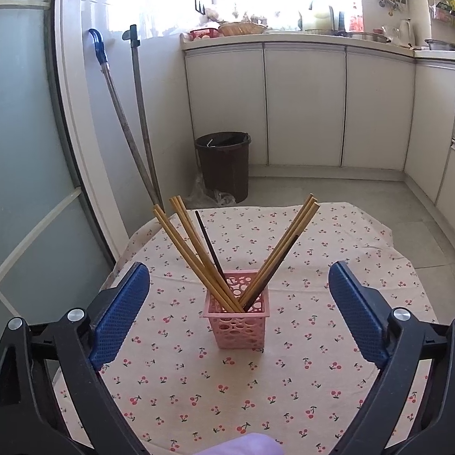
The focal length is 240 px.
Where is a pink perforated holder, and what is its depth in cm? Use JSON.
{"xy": [236, 329], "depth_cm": 27.4}
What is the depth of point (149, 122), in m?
0.836
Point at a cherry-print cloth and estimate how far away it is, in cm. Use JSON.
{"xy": [186, 395], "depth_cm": 24.1}
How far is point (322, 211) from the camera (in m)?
0.584
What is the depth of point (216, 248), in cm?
49.9
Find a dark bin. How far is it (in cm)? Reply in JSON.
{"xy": [223, 153], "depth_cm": 100.8}
